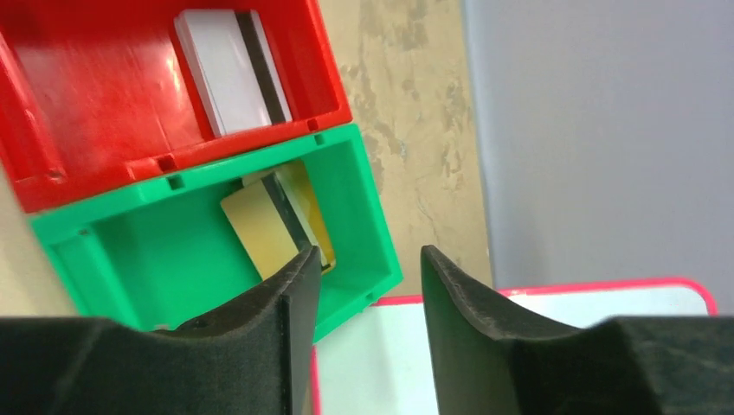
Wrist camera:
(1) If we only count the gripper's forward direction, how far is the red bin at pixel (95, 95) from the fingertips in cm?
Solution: Close to 11.3 cm.
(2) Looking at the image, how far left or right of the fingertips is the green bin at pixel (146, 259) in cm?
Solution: 14.2 cm left.
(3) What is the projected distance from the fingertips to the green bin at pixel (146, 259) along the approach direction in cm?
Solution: 4.3 cm from the fingertips.
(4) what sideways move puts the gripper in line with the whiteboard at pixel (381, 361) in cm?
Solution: Maybe 0.7 cm right.
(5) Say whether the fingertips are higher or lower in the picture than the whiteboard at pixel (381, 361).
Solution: In the picture, the fingertips appear higher than the whiteboard at pixel (381, 361).
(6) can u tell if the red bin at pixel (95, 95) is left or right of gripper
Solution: Left, as far as I can tell.
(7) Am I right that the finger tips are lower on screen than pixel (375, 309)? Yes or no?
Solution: No.
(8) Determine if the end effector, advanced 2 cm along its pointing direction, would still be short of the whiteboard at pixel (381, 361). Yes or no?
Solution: No.
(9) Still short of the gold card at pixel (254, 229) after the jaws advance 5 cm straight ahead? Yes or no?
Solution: Yes.
